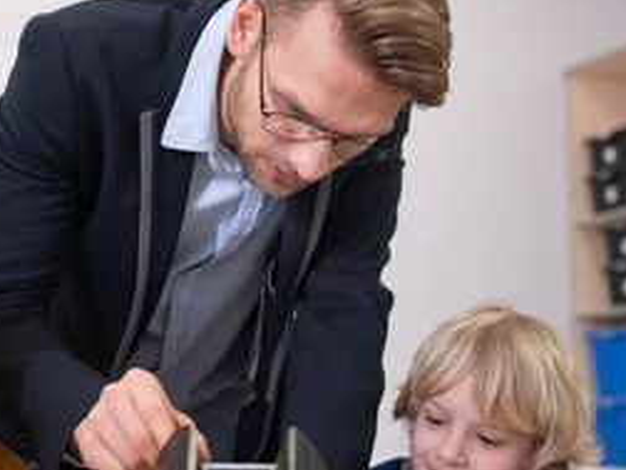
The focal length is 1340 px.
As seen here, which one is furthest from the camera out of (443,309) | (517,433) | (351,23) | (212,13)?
(443,309)

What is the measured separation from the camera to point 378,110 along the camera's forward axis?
4.19 feet

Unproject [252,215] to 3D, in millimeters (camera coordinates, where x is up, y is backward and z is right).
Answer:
(23, -1532, -69)

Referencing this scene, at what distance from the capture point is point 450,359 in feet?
5.84

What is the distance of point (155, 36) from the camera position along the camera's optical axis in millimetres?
1488

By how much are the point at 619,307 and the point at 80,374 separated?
11.0 ft

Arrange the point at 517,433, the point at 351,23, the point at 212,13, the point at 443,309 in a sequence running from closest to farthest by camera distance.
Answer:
the point at 351,23 < the point at 212,13 < the point at 517,433 < the point at 443,309

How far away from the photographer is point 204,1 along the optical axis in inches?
59.7

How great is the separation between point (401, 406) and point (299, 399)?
478mm

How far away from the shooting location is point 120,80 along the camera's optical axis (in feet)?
4.78

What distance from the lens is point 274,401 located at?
1.62 meters

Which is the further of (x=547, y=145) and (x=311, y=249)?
(x=547, y=145)

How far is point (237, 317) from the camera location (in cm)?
161

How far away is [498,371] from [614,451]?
2.76m

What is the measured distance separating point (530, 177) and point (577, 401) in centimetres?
299

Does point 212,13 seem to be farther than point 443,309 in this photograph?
No

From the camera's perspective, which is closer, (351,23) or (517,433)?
(351,23)

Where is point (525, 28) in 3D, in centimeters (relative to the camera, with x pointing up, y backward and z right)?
(73, -477, 75)

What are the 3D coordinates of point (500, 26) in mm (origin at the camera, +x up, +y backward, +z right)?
(736, -4739, 661)

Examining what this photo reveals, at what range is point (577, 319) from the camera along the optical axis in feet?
15.0

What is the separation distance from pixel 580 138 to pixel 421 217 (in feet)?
2.02

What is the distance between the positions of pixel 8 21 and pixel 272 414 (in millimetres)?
2807

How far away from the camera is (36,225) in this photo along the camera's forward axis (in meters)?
1.42
